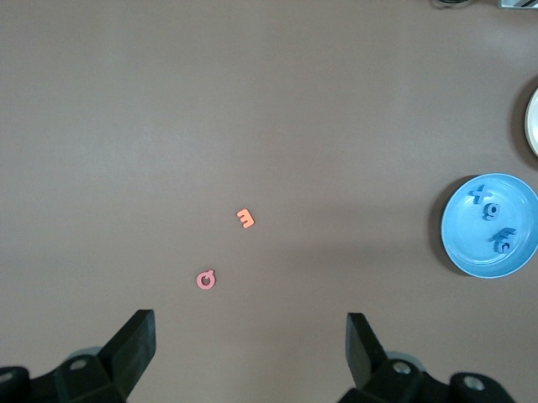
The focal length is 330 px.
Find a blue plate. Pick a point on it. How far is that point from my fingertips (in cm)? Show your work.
Where the fingertips would meet: at (251, 328), depth ≈ 16.4 cm
Blue plate: at (490, 217), depth ≈ 62.1 cm
Forward = object depth - fingertip depth = 62.1 - 16.4 = 45.7 cm
Right of the fingertips ≈ 43.1 cm
Down from the fingertips ≈ -3.8 cm
Distance = sqrt(forward^2 + right^2 + down^2) = sqrt(45.7^2 + 43.1^2 + (-3.8)^2) = 62.9 cm
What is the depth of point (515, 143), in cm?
61.7
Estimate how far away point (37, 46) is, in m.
0.559
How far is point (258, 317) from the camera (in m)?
0.620
